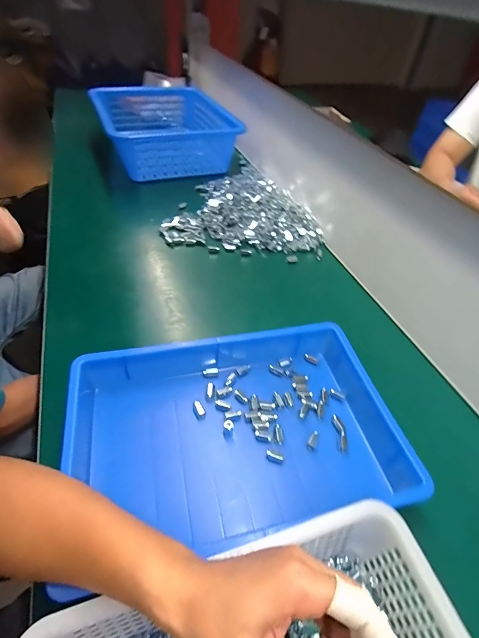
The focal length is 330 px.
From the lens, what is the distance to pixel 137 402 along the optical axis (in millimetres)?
448

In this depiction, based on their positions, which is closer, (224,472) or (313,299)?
(224,472)

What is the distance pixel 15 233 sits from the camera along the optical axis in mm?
565

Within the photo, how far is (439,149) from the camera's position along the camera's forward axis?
39.03 inches

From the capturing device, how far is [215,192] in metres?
0.863

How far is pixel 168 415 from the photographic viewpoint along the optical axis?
1.441 feet

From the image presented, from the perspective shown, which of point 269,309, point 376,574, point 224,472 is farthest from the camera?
point 269,309

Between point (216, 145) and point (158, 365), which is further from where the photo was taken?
point (216, 145)

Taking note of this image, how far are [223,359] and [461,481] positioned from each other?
38.5 centimetres

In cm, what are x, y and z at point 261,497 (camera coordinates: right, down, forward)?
(2.5, 20.1, 37.4)

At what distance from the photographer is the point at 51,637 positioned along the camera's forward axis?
231 mm

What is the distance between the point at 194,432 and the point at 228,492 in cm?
8.4

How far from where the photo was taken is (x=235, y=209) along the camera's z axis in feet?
2.592

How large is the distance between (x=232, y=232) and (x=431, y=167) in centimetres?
67.6

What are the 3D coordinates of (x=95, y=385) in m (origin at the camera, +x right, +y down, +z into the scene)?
(-0.191, 0.089, 0.441)

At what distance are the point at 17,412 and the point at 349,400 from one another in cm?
52.4

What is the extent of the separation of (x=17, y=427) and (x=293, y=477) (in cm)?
45.1

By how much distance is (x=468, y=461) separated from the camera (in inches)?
19.22

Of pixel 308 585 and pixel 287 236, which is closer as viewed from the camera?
pixel 308 585

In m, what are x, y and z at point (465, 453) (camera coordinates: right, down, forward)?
(0.340, 0.202, 0.499)

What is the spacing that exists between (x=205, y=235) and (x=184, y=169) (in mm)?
305

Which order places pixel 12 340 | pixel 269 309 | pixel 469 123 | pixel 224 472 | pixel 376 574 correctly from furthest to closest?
pixel 469 123
pixel 12 340
pixel 269 309
pixel 224 472
pixel 376 574

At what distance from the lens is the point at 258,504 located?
0.368 metres
